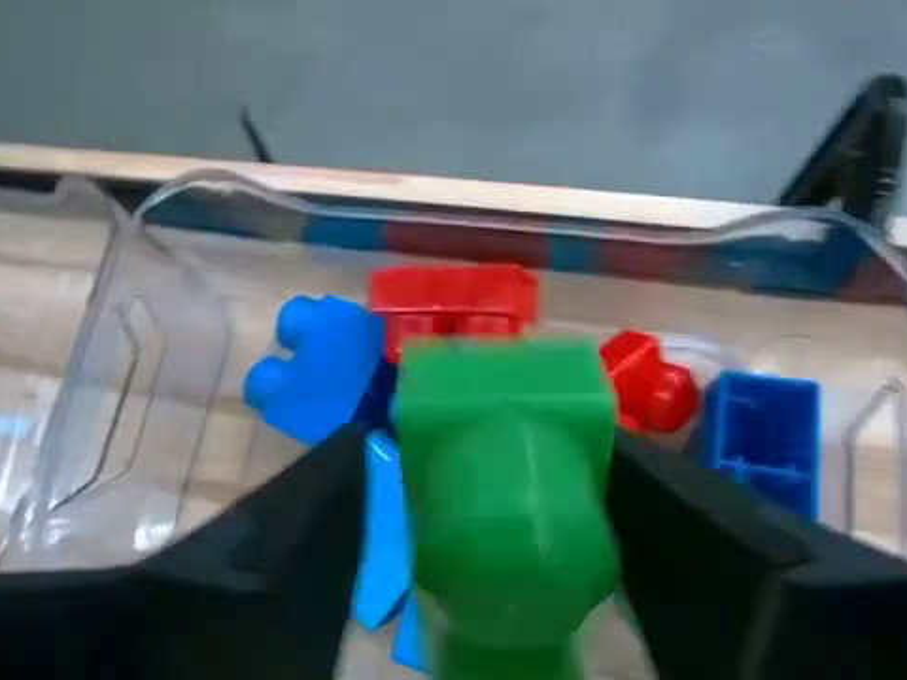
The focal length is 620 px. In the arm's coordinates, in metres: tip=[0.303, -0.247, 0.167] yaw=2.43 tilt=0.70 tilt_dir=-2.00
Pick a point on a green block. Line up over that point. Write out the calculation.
Green block: at (503, 480)
Going straight down, the gripper lands at: (488, 446)
Gap right in the image ≈ 0.006 m
Gap up in the image ≈ -0.008 m
Image right, in the arm's axes = (cos(yaw), sin(yaw)) = (cos(2.43), sin(2.43)) = (-0.757, 0.653)
Image up, in the arm's axes = (-sin(yaw), cos(yaw)) = (-0.653, -0.757)
Move = gap right * image right + gap up * image up = 0.006 * (-0.757, 0.653) + (-0.008) * (-0.653, -0.757) = (0.001, 0.010) m
New position = tip + move = (0.303, -0.247) + (0.001, 0.010) = (0.304, -0.237) m
Length of the move = sqrt(0.001^2 + 0.010^2) = 0.010 m
Lined up to begin with (within 0.02 m)? 0.010 < 0.02, so yes
